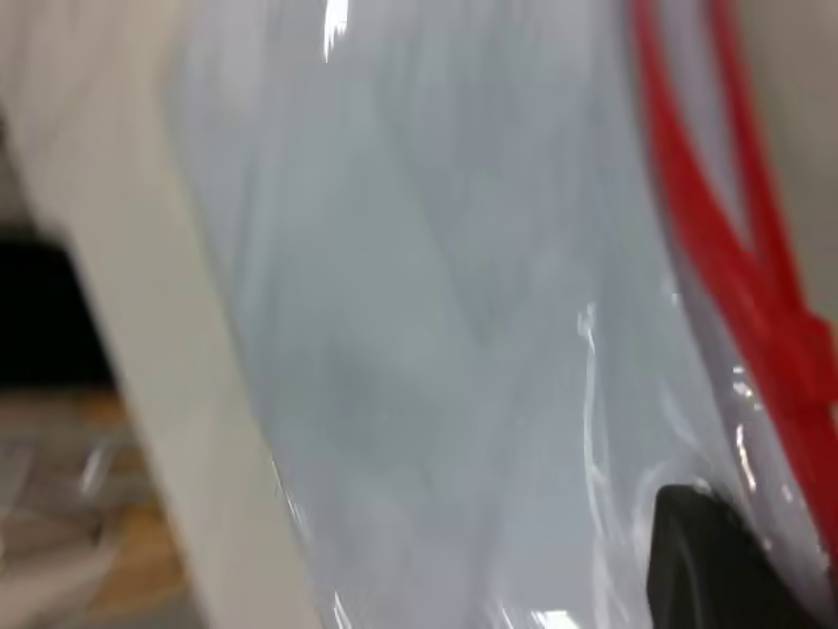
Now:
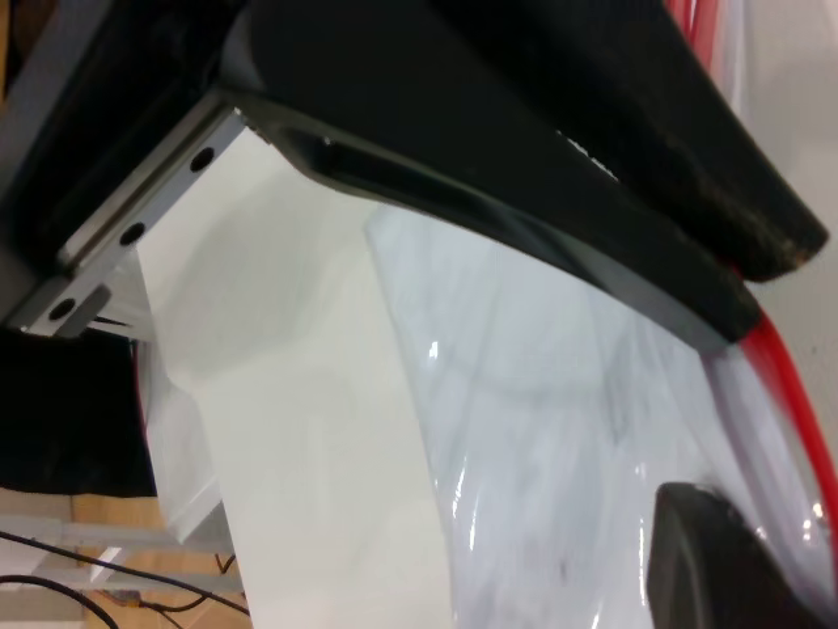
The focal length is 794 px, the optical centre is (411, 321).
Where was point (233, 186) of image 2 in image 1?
[61, 19]
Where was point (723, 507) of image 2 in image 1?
on the gripper
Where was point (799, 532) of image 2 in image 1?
moved
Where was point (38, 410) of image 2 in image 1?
out of view
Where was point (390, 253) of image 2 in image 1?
[207, 32]
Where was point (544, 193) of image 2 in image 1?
moved
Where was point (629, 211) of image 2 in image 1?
moved
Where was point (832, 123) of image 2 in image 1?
out of view
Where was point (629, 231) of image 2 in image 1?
moved
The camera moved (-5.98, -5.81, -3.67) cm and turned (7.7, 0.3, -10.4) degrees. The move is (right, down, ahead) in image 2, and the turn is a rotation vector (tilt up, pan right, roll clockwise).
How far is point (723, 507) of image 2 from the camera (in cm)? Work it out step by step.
In image 1: it moves with the camera, so can't triangulate
Estimated depth ≈ 11.3 cm
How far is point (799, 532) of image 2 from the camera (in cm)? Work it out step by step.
In image 1: it moved, so can't triangulate
Estimated depth ≈ 11.0 cm
